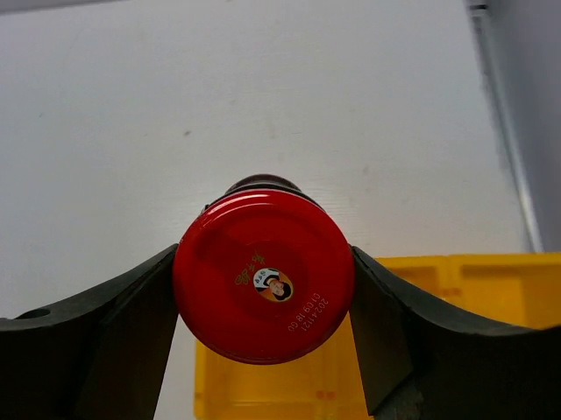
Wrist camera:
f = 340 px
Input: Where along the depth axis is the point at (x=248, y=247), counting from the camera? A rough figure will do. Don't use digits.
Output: twelve centimetres
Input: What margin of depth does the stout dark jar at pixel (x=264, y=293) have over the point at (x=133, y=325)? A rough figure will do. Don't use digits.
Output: three centimetres
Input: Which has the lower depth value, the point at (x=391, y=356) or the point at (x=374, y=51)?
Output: the point at (x=391, y=356)
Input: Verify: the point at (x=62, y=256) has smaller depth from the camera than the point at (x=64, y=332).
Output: no
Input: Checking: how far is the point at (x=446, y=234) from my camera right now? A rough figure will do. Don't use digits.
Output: forty-one centimetres
